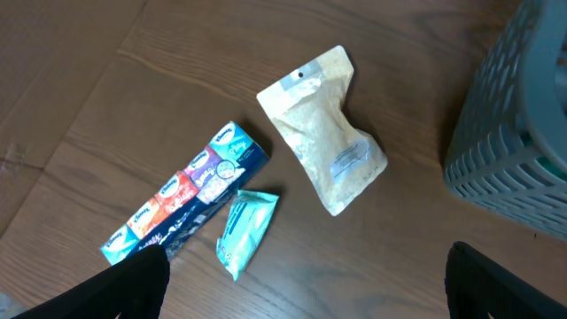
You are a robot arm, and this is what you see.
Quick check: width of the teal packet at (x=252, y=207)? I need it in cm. 5.1 cm
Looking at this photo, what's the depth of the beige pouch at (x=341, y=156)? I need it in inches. 16.0 in
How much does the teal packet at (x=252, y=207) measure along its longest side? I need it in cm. 11.6 cm
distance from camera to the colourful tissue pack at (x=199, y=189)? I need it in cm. 40.6 cm
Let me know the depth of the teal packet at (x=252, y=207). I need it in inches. 15.7 in
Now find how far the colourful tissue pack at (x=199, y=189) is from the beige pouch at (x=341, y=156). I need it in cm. 20.5 cm
